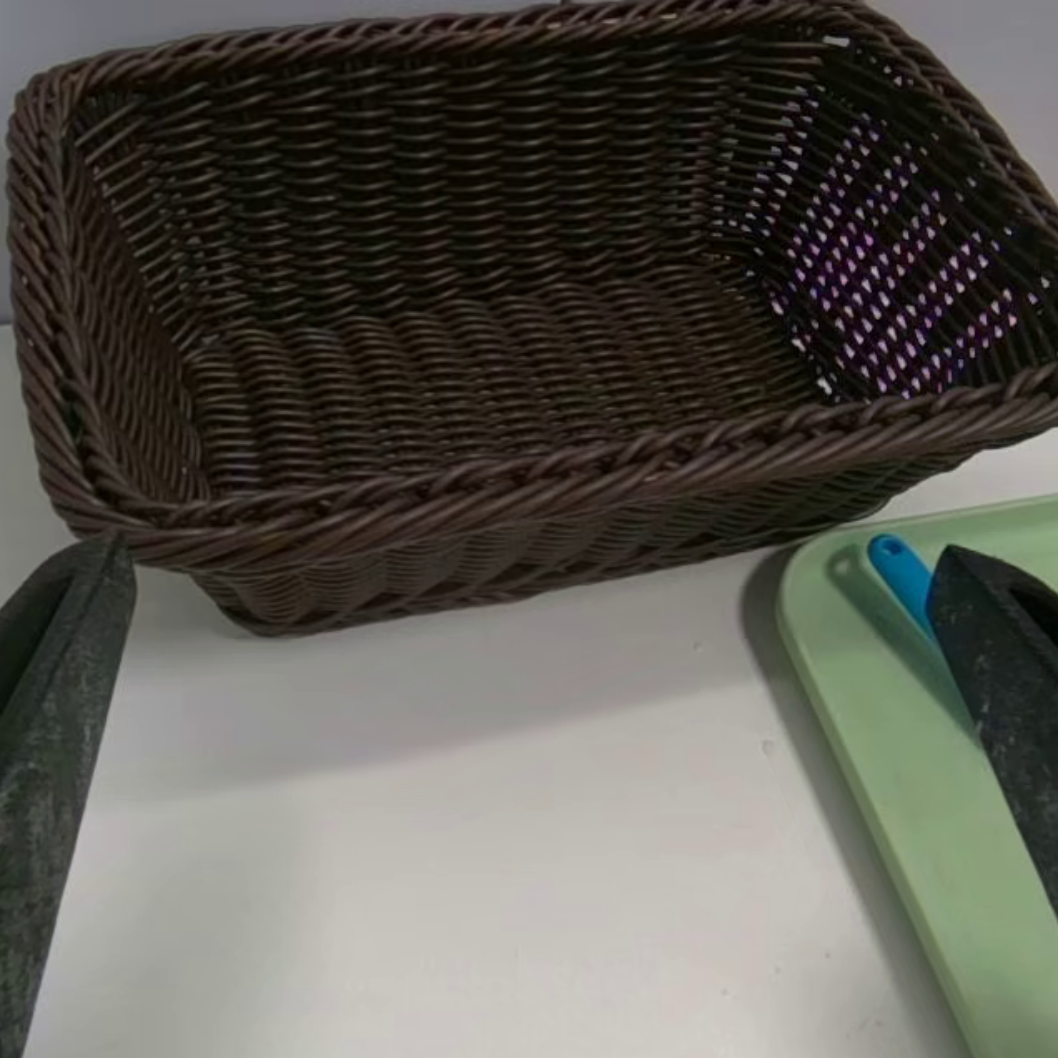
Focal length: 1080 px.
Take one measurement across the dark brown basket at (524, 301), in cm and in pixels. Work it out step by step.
Real span ≈ 29.6 cm
Opposite edges: (22, 371), (1056, 205)
Span in pixels = sqrt((1056 - 22)^2 + (371 - 205)^2) = 1047 px
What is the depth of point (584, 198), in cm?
40.5
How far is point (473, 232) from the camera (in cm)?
40.2
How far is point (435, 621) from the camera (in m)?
0.350
